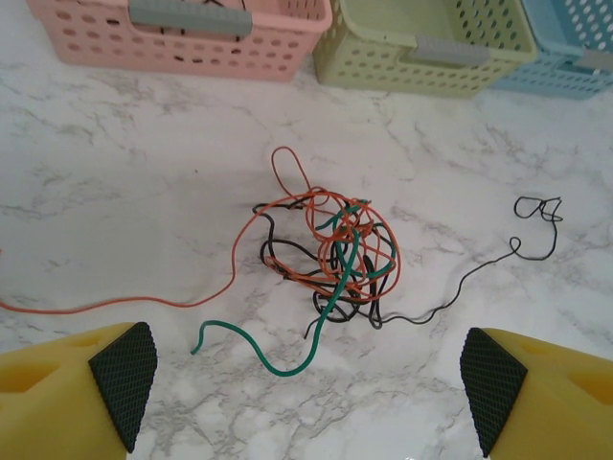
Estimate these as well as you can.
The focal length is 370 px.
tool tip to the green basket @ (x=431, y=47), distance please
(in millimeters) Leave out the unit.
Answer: 304
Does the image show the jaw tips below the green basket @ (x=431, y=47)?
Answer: yes
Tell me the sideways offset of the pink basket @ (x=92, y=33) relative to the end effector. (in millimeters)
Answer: left by 156
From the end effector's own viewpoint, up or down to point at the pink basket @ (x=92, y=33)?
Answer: up
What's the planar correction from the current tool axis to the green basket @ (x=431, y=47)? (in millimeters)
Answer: right by 101 and up by 54
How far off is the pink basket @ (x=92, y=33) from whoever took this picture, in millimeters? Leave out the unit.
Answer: 262
